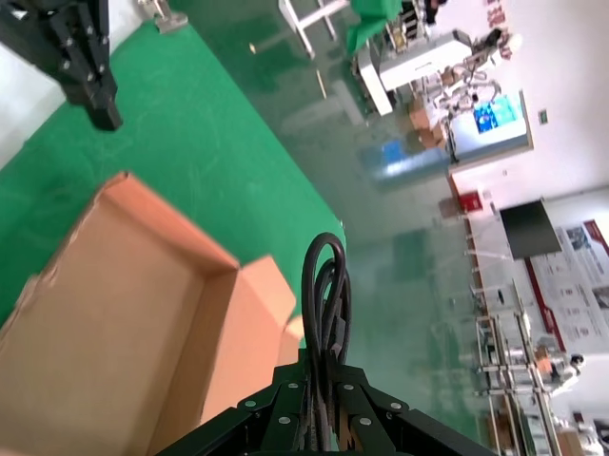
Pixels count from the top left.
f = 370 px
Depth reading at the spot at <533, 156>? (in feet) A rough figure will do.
~20 ft

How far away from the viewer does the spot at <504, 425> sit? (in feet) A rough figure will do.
~14 ft

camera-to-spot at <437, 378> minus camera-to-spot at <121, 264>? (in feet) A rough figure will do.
~11 ft

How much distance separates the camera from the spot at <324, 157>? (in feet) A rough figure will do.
~10 ft

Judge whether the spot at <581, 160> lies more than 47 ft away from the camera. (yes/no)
No

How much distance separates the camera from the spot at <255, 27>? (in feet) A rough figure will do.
~9 ft

